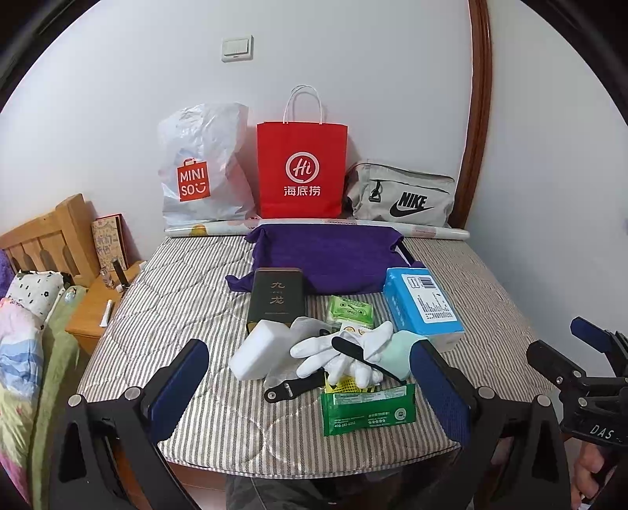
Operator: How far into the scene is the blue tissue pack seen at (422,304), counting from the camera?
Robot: 342 mm.
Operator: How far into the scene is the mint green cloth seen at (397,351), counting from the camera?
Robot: 286 mm.
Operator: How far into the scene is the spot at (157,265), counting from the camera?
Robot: 481 mm.
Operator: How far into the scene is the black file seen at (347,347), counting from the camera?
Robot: 283 mm.
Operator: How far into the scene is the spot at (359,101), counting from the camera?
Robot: 570 mm.
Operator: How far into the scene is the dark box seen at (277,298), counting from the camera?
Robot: 337 mm.
